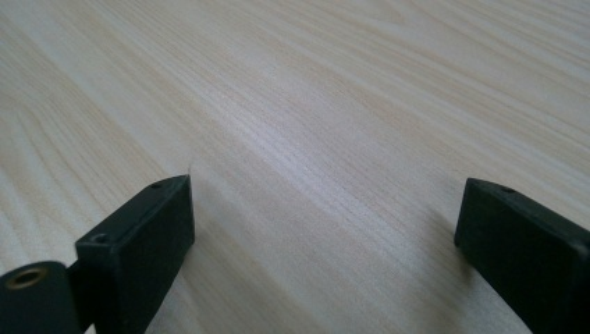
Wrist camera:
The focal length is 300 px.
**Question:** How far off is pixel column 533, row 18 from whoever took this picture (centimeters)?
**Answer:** about 15.3 cm

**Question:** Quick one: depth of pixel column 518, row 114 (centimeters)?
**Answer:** about 12.5 cm

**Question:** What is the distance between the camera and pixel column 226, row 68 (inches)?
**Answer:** about 5.4 in

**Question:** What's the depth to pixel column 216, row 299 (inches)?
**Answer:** about 3.6 in

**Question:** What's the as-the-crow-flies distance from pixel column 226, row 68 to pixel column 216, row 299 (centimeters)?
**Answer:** about 9.6 cm

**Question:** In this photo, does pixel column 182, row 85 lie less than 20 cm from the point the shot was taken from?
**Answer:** yep

